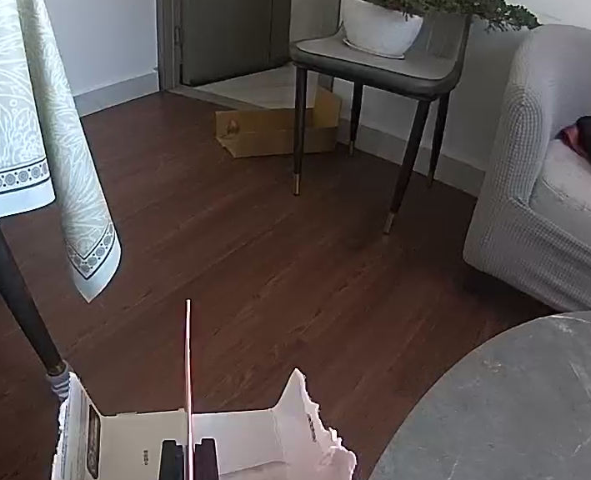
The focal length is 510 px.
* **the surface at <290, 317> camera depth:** 106 cm
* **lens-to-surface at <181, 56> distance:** 226 cm
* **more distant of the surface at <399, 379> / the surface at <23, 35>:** the surface at <399, 379>
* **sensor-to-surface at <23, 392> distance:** 79 cm
